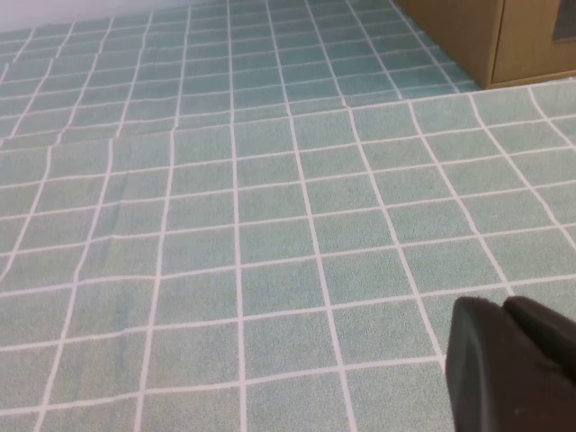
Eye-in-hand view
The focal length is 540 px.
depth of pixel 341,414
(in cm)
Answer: 24.2 centimeters
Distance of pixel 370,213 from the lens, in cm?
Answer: 34.2 centimeters
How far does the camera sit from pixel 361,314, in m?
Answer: 0.283 meters
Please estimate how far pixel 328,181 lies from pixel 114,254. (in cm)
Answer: 14.7 centimeters
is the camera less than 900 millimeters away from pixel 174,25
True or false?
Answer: True
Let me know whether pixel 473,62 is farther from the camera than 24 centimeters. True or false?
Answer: True
